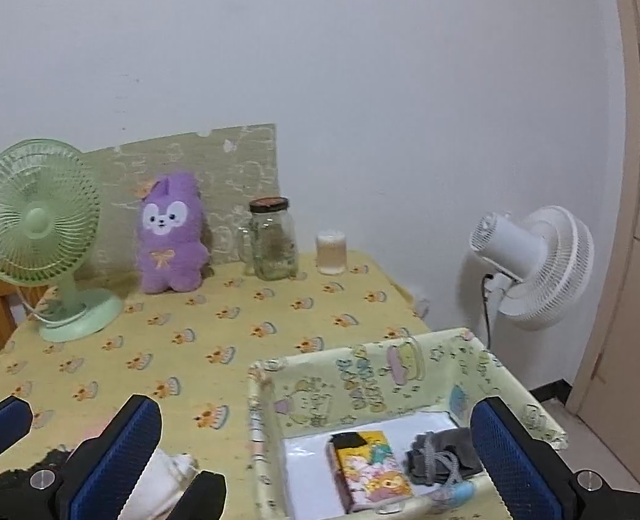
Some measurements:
| the green desk fan depth value | 406 mm |
| true distance the surface at x=87, y=513 to the surface at x=228, y=458 | 285 mm |
| depth at the surface at x=572, y=190 | 899 mm |
| depth to the patterned fabric storage box seen at x=365, y=378 | 305 mm |
| the white floor fan camera distance | 700 mm |
| farther one between the surface at x=457, y=158 and the purple plush | the surface at x=457, y=158 |
